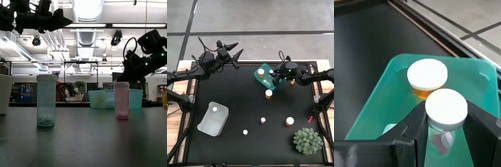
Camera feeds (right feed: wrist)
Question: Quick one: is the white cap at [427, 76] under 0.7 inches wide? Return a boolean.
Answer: false

